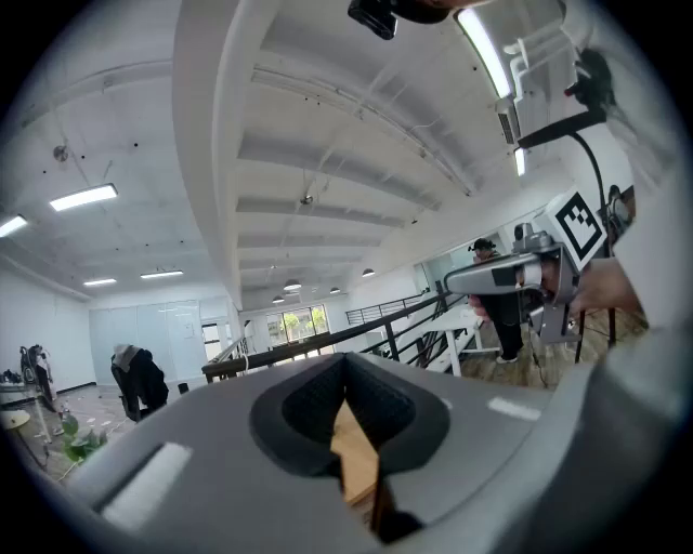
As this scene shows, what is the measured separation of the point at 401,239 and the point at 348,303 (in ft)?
10.53

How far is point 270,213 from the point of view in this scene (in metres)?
3.15

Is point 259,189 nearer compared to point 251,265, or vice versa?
point 259,189

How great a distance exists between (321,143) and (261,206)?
5.783ft

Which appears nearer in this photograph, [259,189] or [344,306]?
[259,189]

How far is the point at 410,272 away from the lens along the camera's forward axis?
228.16 inches

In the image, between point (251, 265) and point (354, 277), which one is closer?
point (251, 265)

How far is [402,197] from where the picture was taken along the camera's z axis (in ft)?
11.55

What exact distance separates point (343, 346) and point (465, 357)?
528.1 cm

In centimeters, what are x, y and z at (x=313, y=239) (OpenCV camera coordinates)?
(-101.8, -116.5, 500.3)

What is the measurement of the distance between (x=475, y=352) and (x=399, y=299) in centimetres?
397.1

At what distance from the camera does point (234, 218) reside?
299.5cm

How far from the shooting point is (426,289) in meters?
5.70

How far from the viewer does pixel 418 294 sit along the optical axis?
217.95 inches

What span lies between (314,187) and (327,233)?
6.768 feet

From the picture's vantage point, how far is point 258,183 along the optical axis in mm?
2465

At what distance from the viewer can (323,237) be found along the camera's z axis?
5182mm

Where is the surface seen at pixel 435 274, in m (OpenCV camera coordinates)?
(3.603, -0.091, 6.043)

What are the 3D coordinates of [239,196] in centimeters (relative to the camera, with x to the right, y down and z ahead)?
(-200.8, -152.5, 259.2)

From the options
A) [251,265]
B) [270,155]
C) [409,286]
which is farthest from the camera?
[409,286]

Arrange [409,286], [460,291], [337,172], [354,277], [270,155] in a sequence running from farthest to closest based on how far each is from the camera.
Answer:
[354,277] → [409,286] → [337,172] → [270,155] → [460,291]

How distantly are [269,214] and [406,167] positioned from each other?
314.7 cm

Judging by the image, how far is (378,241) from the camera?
6.40 m
